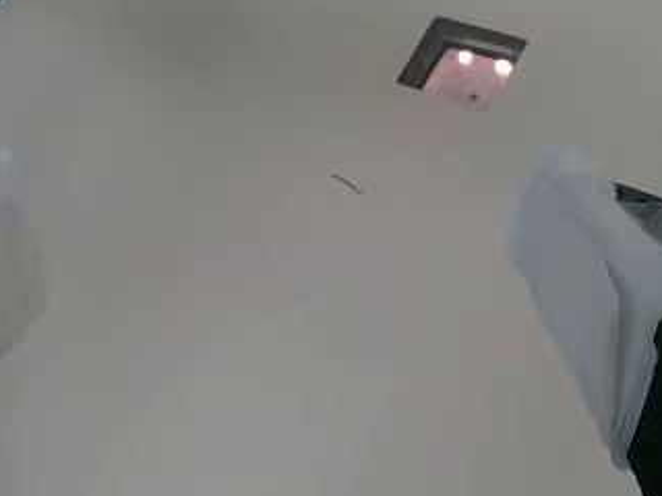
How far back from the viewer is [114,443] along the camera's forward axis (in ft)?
1.459

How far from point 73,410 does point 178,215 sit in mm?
127

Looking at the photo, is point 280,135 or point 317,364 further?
point 280,135

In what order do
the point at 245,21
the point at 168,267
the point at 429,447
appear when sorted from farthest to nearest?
the point at 245,21 > the point at 168,267 > the point at 429,447

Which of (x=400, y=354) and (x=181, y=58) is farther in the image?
(x=181, y=58)

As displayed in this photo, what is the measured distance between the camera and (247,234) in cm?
46.8

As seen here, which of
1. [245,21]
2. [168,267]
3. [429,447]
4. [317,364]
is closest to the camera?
[429,447]

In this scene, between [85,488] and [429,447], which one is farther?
[85,488]

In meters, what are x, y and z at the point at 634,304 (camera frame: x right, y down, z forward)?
(0.032, 0.006, 0.087)

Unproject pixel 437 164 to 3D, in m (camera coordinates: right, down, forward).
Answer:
(0.058, -0.046, 0.444)

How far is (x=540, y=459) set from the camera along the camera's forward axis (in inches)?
14.57

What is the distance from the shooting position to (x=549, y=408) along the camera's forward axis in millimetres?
377

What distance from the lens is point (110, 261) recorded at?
0.494 metres

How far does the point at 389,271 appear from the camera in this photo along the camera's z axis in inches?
16.91

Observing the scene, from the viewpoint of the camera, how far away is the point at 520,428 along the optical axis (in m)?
0.378

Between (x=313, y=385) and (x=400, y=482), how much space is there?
0.066 m

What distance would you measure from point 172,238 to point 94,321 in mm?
67

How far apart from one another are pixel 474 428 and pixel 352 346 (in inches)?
2.96

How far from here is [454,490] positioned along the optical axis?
37.7 centimetres

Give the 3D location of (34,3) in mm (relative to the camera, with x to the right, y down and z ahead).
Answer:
(-231, -190, 619)

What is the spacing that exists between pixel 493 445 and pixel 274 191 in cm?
19.0

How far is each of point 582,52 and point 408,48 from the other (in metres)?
0.101

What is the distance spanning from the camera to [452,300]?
16.23 inches
